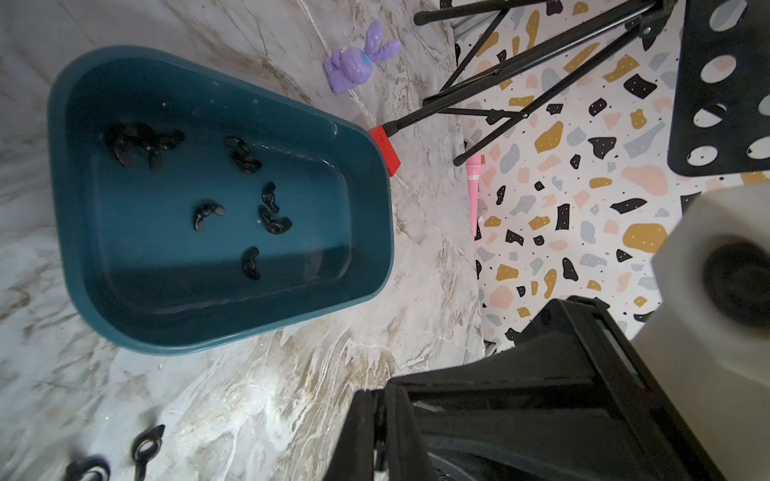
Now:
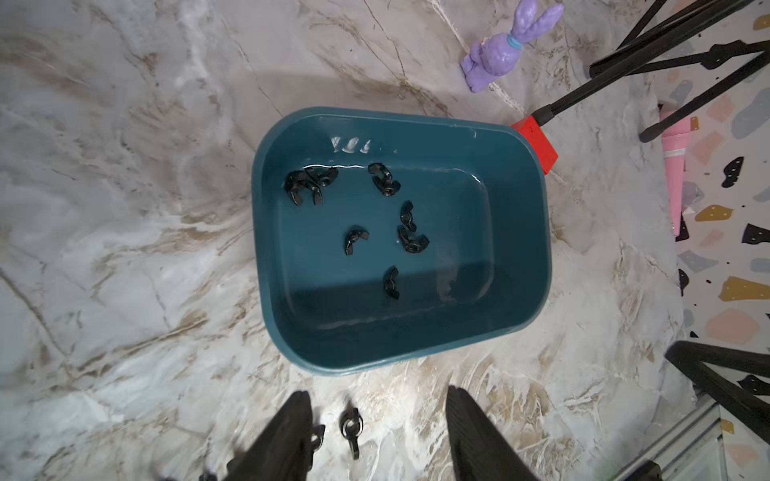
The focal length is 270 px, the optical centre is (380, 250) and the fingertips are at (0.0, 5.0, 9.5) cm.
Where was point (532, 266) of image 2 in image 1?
[380, 248]
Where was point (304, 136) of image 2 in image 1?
[134, 82]
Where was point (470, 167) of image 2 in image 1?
[331, 159]
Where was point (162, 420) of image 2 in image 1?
out of view
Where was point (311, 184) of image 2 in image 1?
[146, 143]
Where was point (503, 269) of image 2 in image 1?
[359, 252]
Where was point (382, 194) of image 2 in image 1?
[241, 170]
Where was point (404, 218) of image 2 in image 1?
[265, 198]
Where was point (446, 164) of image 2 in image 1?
[309, 152]
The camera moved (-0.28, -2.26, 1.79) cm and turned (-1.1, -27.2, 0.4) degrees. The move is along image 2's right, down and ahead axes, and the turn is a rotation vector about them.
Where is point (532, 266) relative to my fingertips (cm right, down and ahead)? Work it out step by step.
Same point in image 1: (380, 248)
Lens distortion: small
Corrected for the turn = (380, 248) rotated by (1.1, 27.2, -0.4) degrees = (519, 242)
Disparity in y = 242 - 266 = -24 px
Pixels from centre = 242 - 250 = -8 px
Depth = (focal length × move down - pixels from centre × move ahead) / disparity = (270 × (-2.26) - (-8) × 1.79) / (-24) = (-610.2 - (-14.32)) / (-24) = -595.88 / (-24) = 24.8 cm
Right of the camera = (x - centre x) × depth / focal length = (532 - 380) × 24.8 / 270 = 14.0 cm
Down from the camera = (y - centre y) × depth / focal length = (266 - 250) × 24.8 / 270 = 1.5 cm
Offset = (right, down, depth) - fingertips = (14.0, 1.5, 24.8) - (0.0, 5.0, 9.5) = (14.0, -3.5, 15.3) cm
Between the fingers? no
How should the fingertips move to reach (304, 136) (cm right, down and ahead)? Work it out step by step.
Same point in image 1: (134, 82)
Lens distortion: small, but non-square pixels can throw off triangulation
Depth by eye ≈ 18.6 cm
Right of the camera ≈ -5.2 cm
Down from the camera ≈ -7.4 cm
Offset = (right, down, depth) - fingertips = (-5.2, -7.4, 18.6) - (0.0, 5.0, 9.5) = (-5.2, -12.4, 9.1) cm
Between the fingers? no
